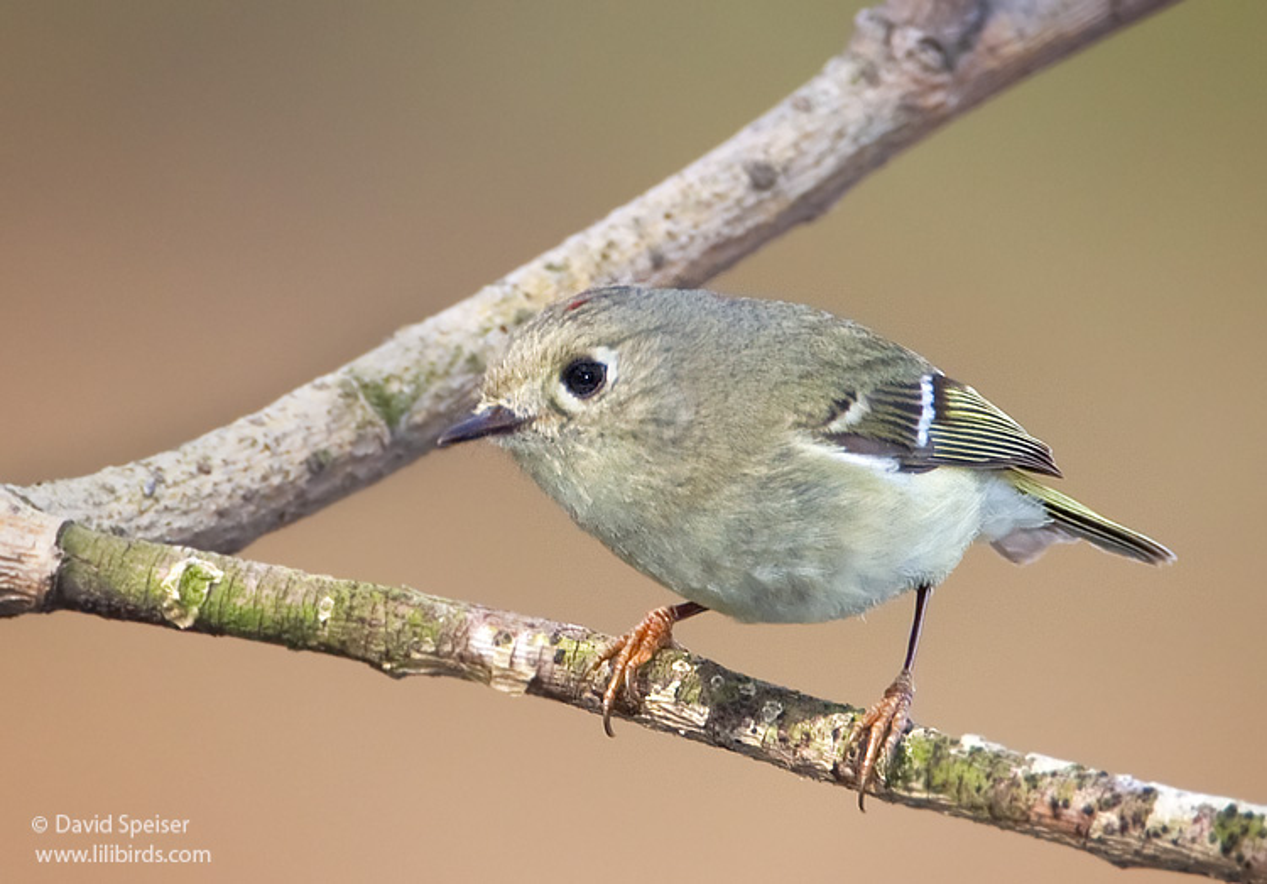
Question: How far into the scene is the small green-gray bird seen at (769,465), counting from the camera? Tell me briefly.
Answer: Looks like 25.1 cm.

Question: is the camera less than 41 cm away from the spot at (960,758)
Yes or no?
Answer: Yes

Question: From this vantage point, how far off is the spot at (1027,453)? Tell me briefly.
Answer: About 28.4 cm from the camera.

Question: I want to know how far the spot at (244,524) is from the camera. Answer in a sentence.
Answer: The camera is 28.6 cm from the spot at (244,524).

